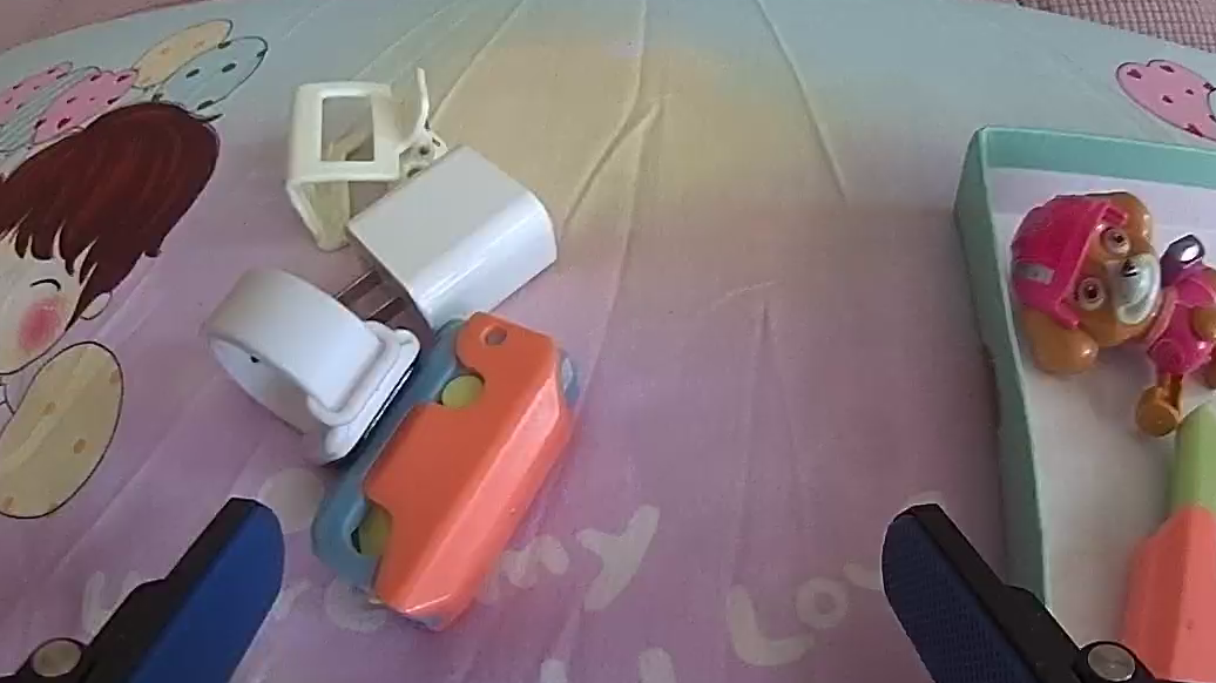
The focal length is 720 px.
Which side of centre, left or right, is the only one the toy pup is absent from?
left
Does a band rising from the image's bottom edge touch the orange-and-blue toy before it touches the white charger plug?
yes
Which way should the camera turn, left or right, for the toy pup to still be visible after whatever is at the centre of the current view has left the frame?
right
